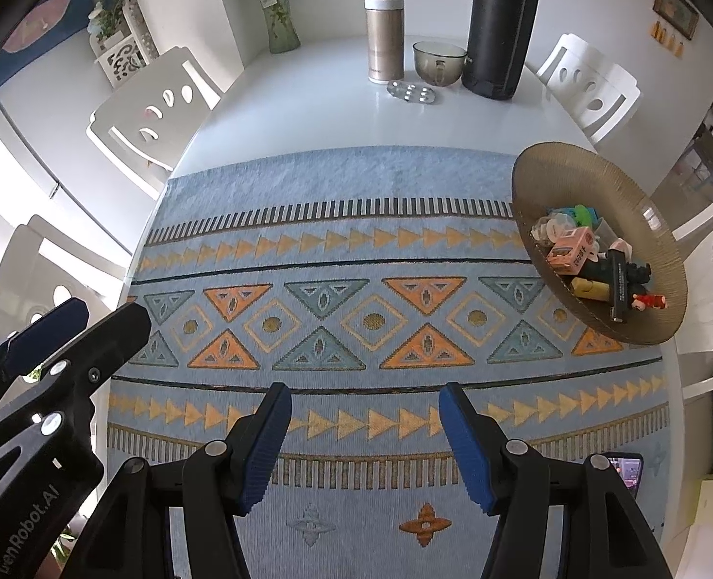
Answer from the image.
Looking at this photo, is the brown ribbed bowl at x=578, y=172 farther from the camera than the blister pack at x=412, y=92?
no
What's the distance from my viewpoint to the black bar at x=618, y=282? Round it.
Its depth is about 23 centimeters.
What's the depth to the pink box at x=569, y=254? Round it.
The pink box at x=569, y=254 sits about 24 centimeters away.
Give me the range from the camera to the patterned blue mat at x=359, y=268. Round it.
Approximately 30 centimeters.
